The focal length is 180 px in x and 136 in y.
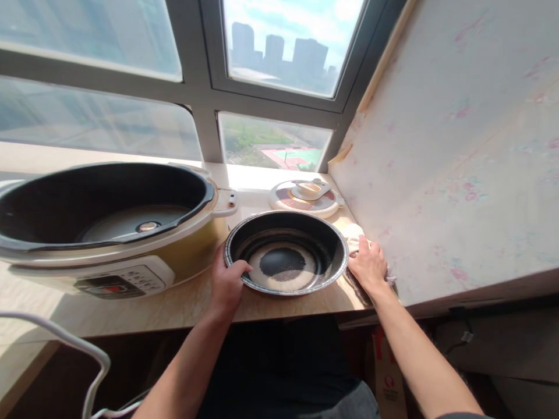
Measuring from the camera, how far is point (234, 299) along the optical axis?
0.904ft

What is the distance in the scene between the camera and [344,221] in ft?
1.94

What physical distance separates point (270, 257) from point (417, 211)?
37.2 cm

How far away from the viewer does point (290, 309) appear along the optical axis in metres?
0.37

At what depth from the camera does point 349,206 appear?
0.65m

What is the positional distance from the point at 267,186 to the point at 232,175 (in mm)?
169

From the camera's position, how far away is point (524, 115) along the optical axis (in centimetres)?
19.1

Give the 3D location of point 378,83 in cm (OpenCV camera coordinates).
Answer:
(29.0, -49.0, 49.0)

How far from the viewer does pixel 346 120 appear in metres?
0.68

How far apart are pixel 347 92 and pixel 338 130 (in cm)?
15.7

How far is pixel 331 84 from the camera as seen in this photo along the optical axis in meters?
0.62

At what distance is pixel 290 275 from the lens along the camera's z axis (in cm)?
42.1

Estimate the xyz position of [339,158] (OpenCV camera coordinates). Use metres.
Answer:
(0.262, -0.293, 0.751)

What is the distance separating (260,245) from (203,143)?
625mm

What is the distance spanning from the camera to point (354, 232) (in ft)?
1.61

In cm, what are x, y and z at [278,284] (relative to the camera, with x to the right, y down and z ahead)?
(0.1, 21.8, 40.1)
